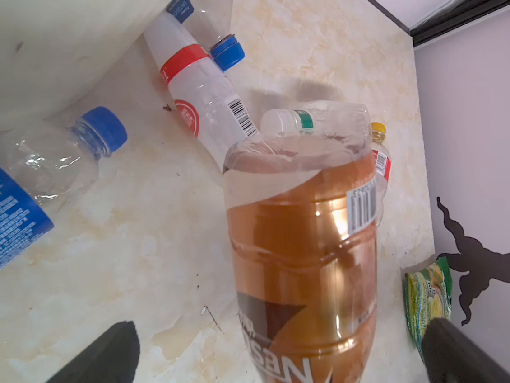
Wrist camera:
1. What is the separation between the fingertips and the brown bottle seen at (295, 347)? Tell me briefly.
From the end effector fingertips to the brown bottle seen at (295, 347) it is 10mm.
